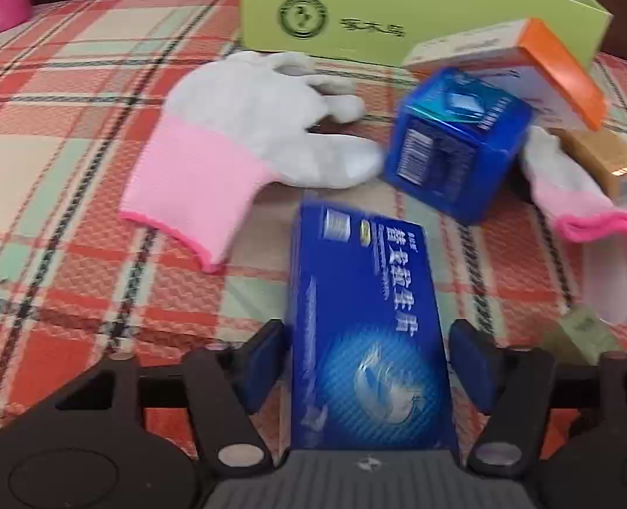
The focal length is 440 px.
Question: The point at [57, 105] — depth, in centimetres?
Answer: The camera is 25.7 centimetres from the point at [57, 105].

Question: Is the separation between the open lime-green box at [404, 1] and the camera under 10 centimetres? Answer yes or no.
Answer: No.

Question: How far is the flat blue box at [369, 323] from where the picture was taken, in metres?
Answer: Maybe 0.133 metres.

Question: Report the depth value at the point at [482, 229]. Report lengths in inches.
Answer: Close to 8.3 inches.

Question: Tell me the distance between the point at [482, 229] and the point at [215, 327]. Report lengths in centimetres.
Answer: approx 13.9 centimetres

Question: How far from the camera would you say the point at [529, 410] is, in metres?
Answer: Its depth is about 0.070 metres.

